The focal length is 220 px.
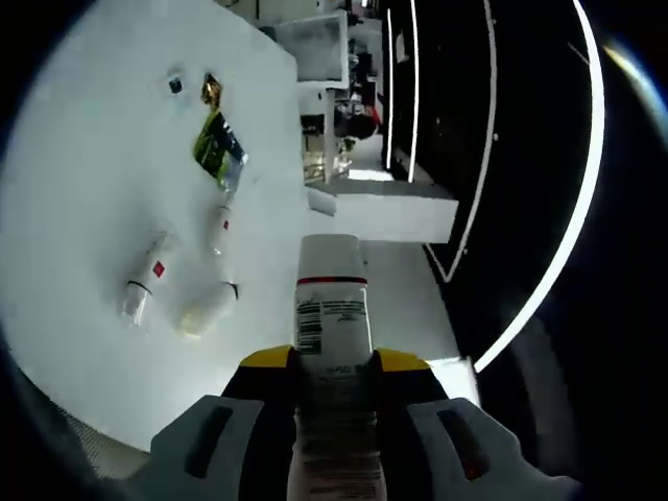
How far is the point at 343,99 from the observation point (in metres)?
3.511

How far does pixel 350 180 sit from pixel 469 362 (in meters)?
3.119

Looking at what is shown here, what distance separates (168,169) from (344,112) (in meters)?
4.200

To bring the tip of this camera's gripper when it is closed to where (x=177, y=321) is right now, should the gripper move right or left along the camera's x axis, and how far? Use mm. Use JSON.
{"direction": "left", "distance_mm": 221}

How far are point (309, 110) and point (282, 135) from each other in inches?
65.48

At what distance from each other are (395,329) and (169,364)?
2857mm

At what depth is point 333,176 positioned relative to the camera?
3.320 m

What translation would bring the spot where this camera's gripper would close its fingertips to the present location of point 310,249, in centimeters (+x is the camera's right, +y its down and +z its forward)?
(-1.4, -5.1, 0.9)

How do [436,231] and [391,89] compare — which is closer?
[436,231]

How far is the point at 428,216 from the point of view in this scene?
292.0 centimetres

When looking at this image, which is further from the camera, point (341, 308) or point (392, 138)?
point (392, 138)

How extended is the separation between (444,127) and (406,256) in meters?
2.427

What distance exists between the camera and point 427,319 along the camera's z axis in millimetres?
2838

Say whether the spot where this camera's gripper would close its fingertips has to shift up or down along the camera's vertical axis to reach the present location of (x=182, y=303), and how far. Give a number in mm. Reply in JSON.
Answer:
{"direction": "down", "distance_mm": 25}

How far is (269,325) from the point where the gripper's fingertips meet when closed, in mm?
577

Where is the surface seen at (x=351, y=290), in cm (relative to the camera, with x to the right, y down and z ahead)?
(0.7, 2.1, 11.4)

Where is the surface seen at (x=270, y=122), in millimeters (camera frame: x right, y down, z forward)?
(-201, -381, 560)

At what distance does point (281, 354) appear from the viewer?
0.096 metres

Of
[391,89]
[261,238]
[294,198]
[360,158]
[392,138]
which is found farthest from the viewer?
[360,158]

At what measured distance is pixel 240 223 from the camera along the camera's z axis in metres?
0.445

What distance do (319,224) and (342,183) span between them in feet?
2.260

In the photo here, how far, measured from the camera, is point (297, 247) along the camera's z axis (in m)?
1.016

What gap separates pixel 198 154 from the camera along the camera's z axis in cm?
27.0

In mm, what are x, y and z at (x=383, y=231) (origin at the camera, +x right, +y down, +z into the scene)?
(646, -274, 3111)

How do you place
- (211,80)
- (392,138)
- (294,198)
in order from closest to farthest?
(211,80), (294,198), (392,138)

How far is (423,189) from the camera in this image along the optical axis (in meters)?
3.031

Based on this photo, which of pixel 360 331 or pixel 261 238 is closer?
pixel 360 331
